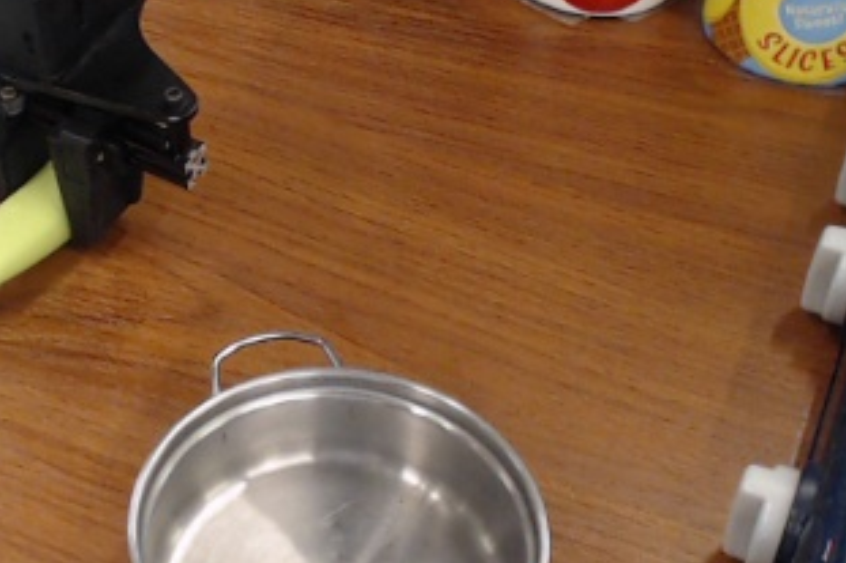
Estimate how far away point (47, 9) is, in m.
0.427
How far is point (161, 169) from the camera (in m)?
0.458
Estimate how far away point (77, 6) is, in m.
0.439
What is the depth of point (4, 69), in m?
0.451
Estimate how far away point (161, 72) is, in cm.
44.5
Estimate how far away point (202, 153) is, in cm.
45.5
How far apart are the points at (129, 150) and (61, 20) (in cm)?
4.4
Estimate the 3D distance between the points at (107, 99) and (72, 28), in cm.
2.1
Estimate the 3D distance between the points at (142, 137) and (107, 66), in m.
0.022
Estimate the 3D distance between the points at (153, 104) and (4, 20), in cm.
4.5
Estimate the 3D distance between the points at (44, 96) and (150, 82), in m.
0.041
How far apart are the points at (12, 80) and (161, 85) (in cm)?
4.2
